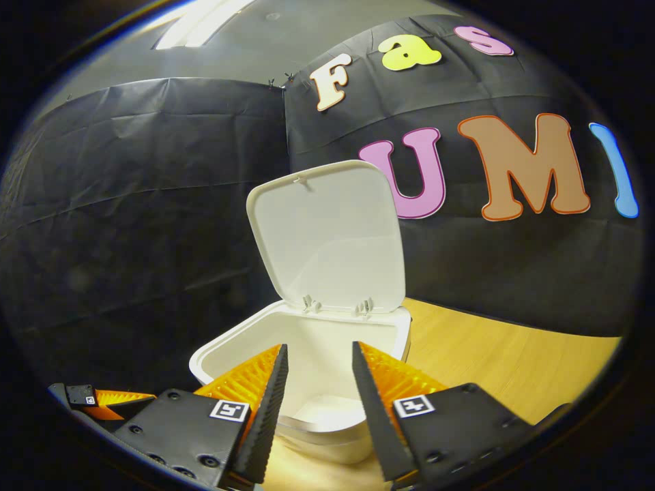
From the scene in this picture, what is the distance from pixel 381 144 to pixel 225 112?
2.584 ft

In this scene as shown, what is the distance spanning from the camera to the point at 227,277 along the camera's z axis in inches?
36.60

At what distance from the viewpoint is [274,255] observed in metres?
0.288

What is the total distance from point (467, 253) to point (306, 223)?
20.21 inches

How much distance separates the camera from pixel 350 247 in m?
0.234

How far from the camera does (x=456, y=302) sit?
592mm

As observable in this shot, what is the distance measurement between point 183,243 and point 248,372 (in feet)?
2.976

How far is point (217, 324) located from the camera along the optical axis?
903mm

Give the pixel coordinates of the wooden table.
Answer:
[495, 368]

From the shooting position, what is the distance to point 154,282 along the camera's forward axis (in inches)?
28.33

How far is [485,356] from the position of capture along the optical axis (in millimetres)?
336

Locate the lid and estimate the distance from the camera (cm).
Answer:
[328, 235], 24.0 cm

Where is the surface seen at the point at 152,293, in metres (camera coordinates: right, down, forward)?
(-0.734, 0.208, 0.712)

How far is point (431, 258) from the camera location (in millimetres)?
638

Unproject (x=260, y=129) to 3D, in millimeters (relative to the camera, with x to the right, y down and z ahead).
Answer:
(-317, -663, 951)

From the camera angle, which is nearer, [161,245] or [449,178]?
[449,178]

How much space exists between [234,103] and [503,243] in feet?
4.253

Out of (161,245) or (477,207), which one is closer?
(477,207)
